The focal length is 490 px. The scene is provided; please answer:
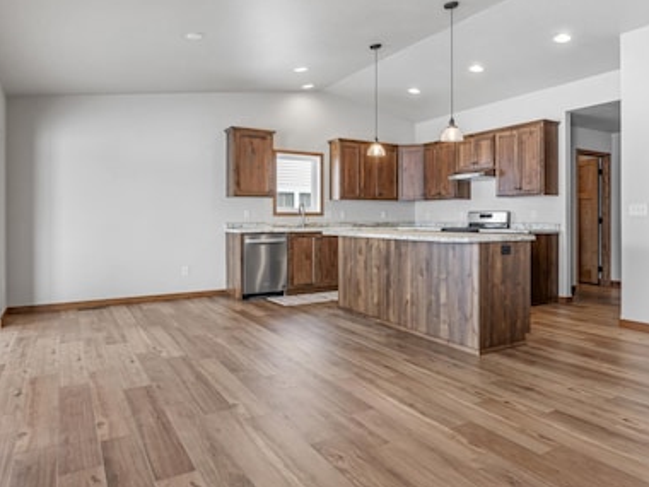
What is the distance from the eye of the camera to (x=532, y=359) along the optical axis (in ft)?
12.1

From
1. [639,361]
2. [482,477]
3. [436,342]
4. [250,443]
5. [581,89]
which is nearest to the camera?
[482,477]

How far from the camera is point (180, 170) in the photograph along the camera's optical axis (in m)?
6.81

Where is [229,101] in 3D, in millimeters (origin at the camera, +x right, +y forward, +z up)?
(-1352, 7059, 2081)

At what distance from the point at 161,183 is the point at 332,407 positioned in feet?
15.6

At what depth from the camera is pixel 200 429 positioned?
2.72 metres

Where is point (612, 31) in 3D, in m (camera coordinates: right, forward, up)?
(2.86, 4.43, 2.10)

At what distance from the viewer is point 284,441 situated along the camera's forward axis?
8.29ft

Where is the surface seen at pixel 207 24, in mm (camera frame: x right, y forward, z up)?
(-1032, 4305, 1967)

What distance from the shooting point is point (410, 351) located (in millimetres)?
4029

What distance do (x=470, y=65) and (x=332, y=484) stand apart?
5.21 meters

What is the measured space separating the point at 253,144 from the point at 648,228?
5003 millimetres

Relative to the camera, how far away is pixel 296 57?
18.2ft

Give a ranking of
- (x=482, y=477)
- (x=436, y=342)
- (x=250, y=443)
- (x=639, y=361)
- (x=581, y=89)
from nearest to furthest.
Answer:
(x=482, y=477) → (x=250, y=443) → (x=639, y=361) → (x=436, y=342) → (x=581, y=89)

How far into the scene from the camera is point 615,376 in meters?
3.25

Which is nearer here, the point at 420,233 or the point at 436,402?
the point at 436,402

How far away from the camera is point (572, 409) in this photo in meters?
2.73

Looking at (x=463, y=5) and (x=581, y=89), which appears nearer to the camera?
(x=463, y=5)

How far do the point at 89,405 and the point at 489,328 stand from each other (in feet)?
9.38

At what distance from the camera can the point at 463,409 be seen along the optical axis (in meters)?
2.80

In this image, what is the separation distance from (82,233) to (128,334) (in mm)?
2078

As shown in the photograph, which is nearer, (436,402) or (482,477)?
(482,477)

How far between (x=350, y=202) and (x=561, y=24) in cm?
435
